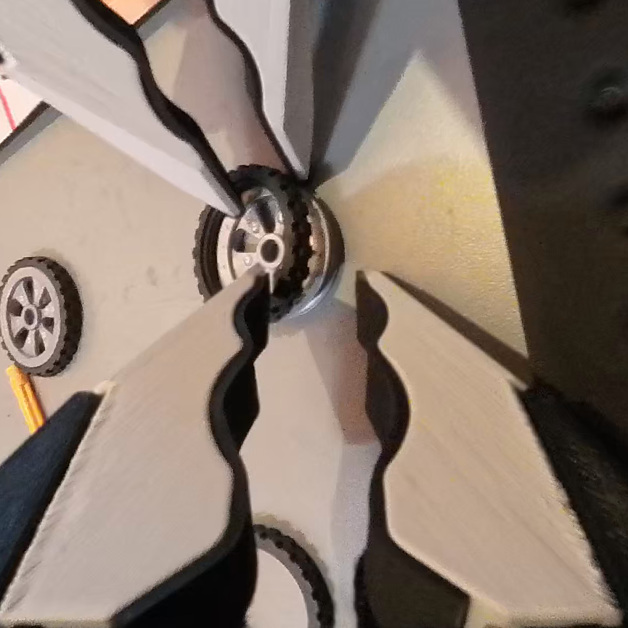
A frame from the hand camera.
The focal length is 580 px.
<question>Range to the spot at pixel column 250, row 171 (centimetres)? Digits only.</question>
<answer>16.0</answer>
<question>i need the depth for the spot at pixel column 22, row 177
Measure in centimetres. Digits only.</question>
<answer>23.5</answer>
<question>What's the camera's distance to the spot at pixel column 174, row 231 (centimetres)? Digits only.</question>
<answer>19.2</answer>
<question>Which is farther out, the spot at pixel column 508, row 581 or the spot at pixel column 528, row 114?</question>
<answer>spot at pixel column 528, row 114</answer>
